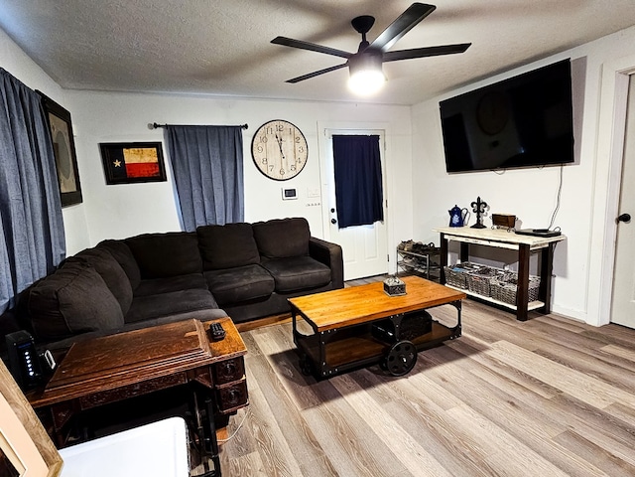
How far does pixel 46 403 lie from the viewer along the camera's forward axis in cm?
124

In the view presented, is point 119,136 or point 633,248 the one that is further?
point 119,136

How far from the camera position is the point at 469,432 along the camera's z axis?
1782mm

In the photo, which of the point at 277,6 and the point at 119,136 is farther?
the point at 119,136

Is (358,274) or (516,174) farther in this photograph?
(358,274)

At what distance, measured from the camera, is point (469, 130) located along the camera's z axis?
374cm

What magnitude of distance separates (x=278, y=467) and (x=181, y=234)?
101 inches

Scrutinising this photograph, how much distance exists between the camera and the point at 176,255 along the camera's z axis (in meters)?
3.41

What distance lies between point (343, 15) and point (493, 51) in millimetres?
1542

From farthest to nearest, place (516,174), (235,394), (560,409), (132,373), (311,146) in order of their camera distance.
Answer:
1. (311,146)
2. (516,174)
3. (560,409)
4. (235,394)
5. (132,373)

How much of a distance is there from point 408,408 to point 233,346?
1.13m

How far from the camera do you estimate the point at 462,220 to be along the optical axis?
412 centimetres

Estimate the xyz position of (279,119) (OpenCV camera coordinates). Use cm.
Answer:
(-46, -144, 411)

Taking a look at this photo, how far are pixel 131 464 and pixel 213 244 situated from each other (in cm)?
281

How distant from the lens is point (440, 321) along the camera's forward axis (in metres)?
3.18

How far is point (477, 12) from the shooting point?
2.13 meters

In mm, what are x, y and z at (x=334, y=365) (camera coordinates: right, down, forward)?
(117, 850, 2273)

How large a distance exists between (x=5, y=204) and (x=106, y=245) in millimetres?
1217

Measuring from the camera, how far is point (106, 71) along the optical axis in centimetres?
285

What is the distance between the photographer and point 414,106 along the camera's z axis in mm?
4723

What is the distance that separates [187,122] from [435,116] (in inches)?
120

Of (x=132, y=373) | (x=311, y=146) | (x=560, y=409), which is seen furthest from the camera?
(x=311, y=146)

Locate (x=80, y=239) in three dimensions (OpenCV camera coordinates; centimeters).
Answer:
(-226, 1, 324)
